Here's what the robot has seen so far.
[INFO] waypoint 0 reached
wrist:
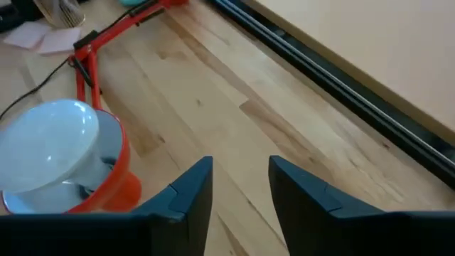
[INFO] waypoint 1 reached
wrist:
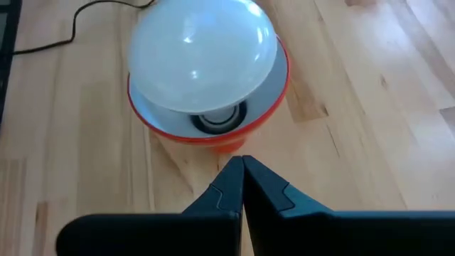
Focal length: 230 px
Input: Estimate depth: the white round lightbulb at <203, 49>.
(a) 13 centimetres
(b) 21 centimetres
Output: a
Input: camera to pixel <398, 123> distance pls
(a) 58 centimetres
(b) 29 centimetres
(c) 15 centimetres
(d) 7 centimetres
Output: b
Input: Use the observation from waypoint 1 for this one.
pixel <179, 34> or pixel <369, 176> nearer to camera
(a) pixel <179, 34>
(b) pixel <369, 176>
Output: a
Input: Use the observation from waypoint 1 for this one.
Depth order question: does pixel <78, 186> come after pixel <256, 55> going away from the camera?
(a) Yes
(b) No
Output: a
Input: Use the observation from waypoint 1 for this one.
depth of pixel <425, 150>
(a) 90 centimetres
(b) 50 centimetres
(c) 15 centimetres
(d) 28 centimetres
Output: d
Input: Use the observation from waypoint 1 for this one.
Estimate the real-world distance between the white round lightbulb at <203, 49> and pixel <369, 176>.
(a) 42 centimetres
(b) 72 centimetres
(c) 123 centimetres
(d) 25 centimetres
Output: d
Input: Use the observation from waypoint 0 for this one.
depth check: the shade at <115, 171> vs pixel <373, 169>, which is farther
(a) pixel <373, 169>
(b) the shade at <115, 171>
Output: a
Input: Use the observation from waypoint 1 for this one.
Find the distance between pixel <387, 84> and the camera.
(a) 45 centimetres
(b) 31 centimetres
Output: b
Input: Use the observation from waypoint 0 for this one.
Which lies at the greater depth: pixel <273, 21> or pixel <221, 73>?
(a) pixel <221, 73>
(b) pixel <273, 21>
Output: b
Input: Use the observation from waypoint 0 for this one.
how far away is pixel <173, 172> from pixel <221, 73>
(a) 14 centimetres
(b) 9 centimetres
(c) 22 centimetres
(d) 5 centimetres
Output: c
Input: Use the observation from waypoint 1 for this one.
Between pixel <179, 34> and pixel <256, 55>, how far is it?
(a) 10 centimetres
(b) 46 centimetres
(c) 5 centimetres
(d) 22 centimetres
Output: c
